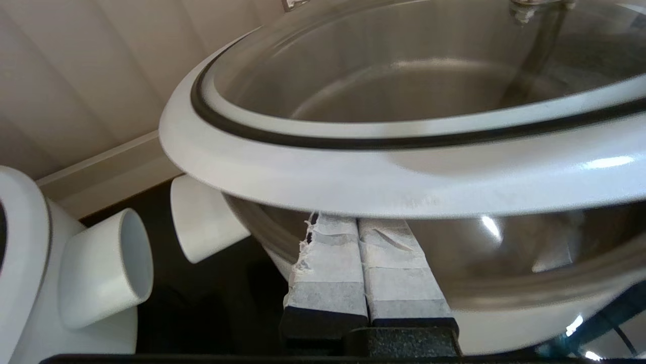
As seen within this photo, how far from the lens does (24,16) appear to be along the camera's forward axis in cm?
31.8

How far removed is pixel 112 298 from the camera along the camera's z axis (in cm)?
21.2

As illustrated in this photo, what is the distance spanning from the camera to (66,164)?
1.372 ft

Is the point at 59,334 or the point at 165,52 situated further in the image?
the point at 165,52

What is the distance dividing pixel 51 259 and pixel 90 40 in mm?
258

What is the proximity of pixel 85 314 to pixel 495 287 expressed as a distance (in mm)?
242

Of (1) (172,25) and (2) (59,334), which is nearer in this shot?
(2) (59,334)

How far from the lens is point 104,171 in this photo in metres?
0.419

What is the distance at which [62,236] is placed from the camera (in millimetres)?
236

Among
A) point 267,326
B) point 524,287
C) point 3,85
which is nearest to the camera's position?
point 524,287

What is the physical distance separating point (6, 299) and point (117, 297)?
0.177ft

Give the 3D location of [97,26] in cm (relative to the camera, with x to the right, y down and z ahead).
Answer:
(-24.2, -17.2, 34.5)

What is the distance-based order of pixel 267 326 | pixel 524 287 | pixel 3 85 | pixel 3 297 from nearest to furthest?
pixel 524 287, pixel 3 297, pixel 267 326, pixel 3 85

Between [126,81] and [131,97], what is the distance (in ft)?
0.064

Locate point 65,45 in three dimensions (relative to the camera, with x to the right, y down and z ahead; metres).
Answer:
(-0.276, -0.151, 0.345)

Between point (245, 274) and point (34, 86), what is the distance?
31.9cm

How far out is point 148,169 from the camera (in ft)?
1.408

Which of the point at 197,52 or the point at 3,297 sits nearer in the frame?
the point at 3,297

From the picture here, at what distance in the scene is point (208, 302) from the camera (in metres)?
0.283

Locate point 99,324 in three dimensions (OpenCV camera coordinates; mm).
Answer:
(-160, 97, 230)

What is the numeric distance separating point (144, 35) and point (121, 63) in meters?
0.043

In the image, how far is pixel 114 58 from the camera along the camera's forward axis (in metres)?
0.369

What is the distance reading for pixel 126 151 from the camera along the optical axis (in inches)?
16.55
